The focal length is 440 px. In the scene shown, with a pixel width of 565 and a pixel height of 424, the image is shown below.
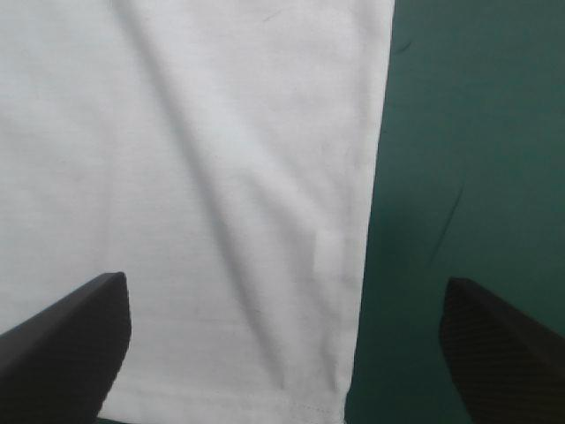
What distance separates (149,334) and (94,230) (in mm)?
58

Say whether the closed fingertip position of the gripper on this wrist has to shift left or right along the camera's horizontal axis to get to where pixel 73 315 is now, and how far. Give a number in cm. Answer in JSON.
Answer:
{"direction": "left", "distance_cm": 4.5}

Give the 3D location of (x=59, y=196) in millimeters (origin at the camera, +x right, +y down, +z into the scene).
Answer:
(-110, 2, 217)

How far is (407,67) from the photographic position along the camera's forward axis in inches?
7.93

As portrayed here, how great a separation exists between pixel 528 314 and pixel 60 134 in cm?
23.8

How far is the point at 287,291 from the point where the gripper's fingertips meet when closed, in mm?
92

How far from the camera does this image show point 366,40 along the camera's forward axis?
19.3 centimetres

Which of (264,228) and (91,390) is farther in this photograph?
(264,228)

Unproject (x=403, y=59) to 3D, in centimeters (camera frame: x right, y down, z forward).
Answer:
(5.6, -6.1, 20.1)

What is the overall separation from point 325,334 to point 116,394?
11.0cm

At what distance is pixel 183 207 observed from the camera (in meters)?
0.21

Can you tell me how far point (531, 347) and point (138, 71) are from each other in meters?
0.19

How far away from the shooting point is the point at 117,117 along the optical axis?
0.694ft

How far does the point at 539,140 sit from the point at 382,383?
5.33 inches

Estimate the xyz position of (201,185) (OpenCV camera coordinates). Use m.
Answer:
(-0.039, -0.003, 0.212)

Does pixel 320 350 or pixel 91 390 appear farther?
pixel 320 350

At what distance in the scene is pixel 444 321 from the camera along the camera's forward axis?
4.76 inches

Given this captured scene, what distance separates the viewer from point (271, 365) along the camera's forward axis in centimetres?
21.6

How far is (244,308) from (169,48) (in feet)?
0.42

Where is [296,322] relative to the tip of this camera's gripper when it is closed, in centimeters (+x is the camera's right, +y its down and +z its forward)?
(0.6, 3.2, 9.1)

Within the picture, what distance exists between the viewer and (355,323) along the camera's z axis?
21.2 cm

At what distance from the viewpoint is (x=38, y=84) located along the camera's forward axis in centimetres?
21.2

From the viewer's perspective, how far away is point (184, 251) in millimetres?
215

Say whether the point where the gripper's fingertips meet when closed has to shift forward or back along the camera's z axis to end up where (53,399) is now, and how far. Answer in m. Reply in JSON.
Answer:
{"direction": "back", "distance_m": 0.037}
